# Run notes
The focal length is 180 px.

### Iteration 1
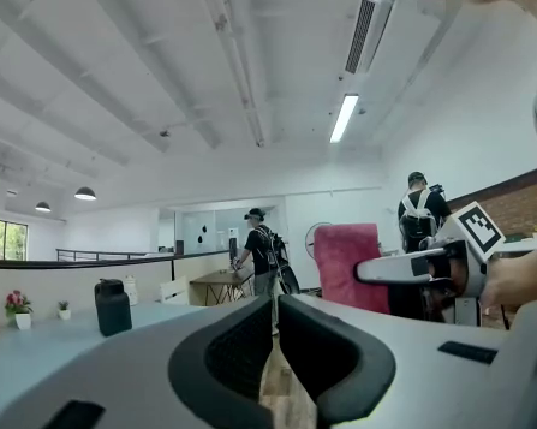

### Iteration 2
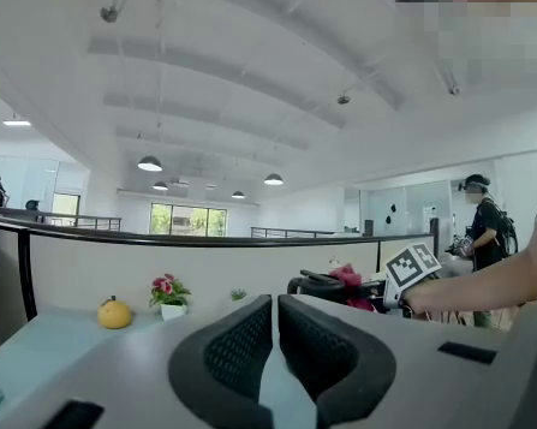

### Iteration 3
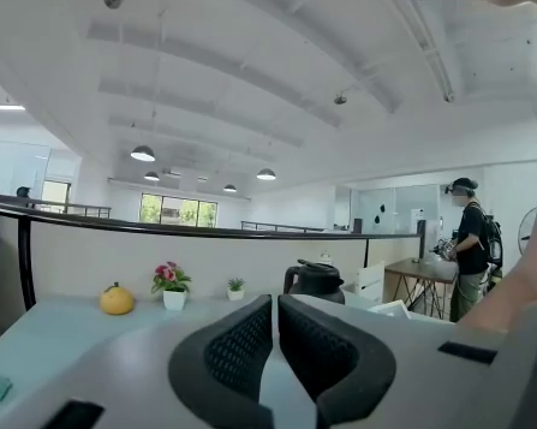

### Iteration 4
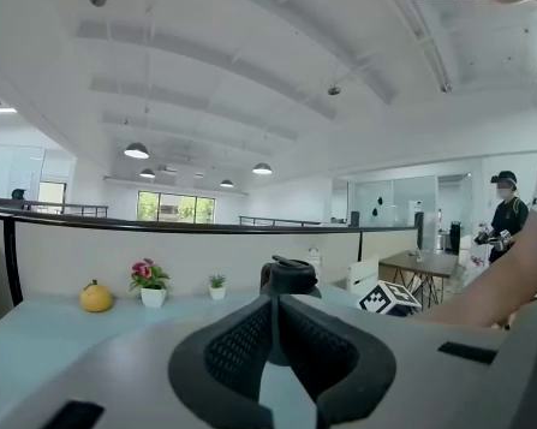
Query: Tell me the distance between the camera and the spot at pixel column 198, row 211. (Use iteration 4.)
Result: 5.51 meters
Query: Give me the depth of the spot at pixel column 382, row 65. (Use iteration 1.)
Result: 1.83 meters
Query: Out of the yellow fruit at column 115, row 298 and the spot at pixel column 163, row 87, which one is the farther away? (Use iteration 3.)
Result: the spot at pixel column 163, row 87
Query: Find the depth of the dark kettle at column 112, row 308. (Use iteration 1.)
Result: 0.51 meters
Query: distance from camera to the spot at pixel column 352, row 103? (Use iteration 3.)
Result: 3.25 meters
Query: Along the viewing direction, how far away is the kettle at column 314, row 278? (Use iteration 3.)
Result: 0.37 meters
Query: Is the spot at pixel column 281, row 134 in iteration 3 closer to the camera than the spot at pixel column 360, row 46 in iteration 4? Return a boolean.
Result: false
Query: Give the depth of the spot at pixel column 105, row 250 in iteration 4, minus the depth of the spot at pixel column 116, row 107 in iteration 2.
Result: -2.34 meters
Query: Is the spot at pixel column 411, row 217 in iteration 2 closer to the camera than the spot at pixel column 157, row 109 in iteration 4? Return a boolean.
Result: false
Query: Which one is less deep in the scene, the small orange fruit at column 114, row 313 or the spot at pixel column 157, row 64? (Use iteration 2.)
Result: the small orange fruit at column 114, row 313
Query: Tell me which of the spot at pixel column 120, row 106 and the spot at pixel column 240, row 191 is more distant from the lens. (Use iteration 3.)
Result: the spot at pixel column 240, row 191
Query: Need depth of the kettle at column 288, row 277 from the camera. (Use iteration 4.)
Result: 0.34 meters
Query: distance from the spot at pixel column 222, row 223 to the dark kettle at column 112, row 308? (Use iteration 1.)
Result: 5.33 meters
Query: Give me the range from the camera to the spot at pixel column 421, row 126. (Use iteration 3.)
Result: 2.63 meters
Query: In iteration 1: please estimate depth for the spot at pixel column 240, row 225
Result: 5.68 meters
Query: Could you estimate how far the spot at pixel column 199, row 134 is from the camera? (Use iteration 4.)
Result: 4.66 meters
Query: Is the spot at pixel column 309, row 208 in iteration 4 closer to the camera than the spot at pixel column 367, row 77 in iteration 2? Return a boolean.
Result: false
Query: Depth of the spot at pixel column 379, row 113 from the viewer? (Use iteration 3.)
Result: 3.30 meters
